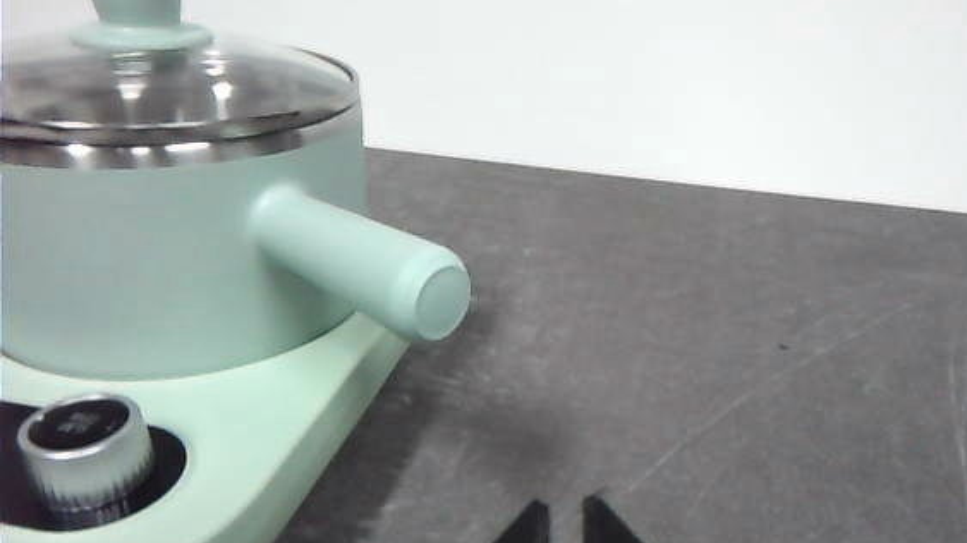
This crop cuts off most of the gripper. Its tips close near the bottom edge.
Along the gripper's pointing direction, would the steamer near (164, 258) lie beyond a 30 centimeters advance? no
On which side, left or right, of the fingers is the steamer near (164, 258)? left
